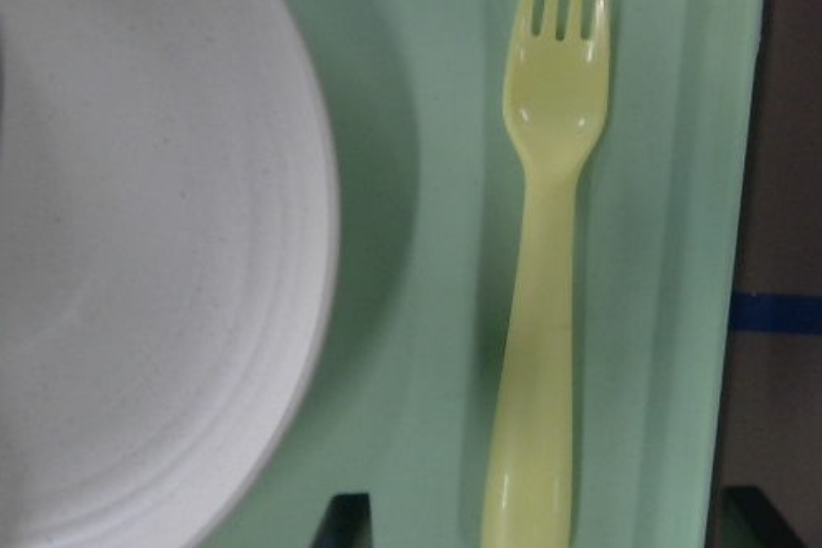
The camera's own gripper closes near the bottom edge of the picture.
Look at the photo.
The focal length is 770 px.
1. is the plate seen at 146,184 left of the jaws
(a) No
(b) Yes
(b) Yes
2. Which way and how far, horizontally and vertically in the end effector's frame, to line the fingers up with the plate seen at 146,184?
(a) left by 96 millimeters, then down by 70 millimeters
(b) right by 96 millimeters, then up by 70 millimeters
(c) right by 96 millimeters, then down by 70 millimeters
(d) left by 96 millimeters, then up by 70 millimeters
(d) left by 96 millimeters, then up by 70 millimeters
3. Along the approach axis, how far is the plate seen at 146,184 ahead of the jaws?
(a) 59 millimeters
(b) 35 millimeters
(b) 35 millimeters
